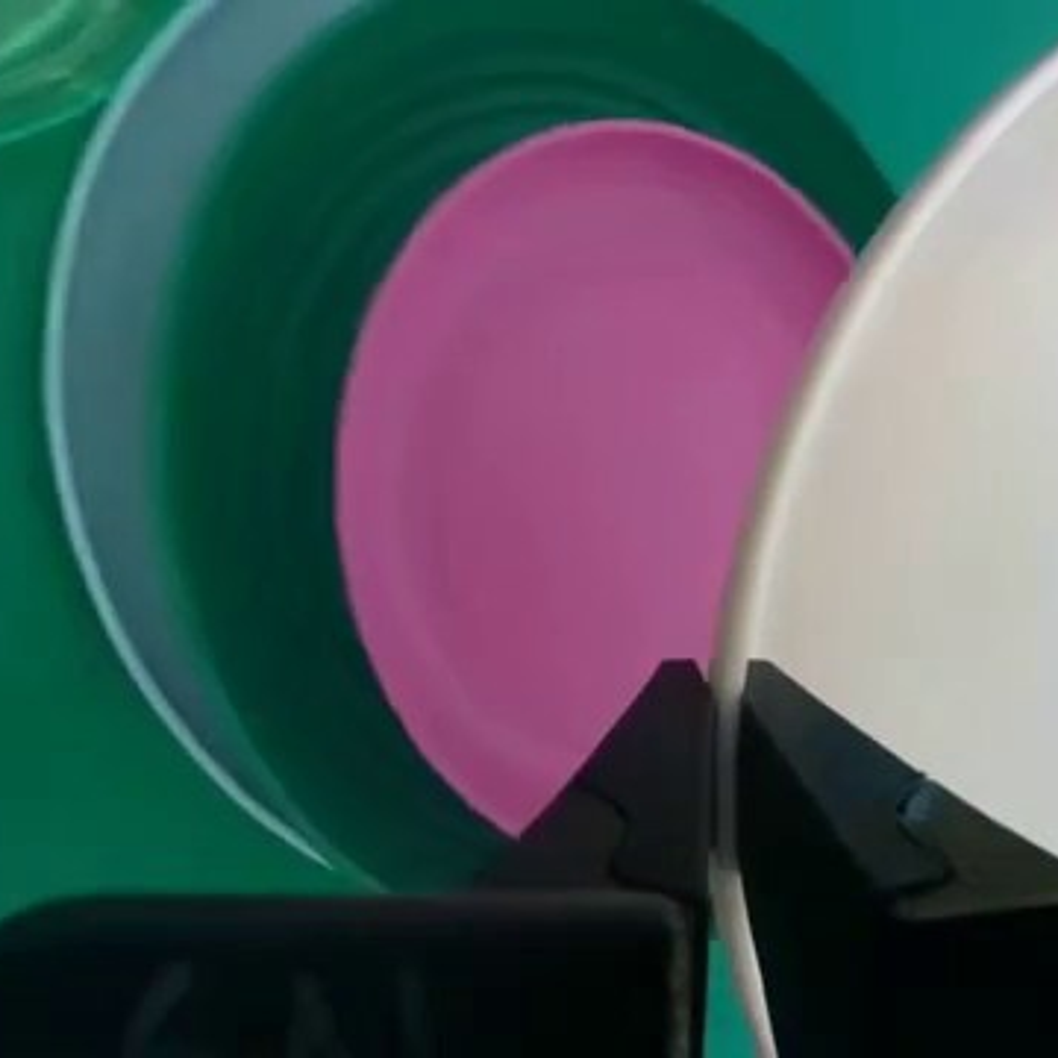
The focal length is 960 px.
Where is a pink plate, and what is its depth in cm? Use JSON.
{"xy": [618, 274], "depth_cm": 25.4}
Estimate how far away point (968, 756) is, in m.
0.12
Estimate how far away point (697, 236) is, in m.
0.27
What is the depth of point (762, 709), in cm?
9.1
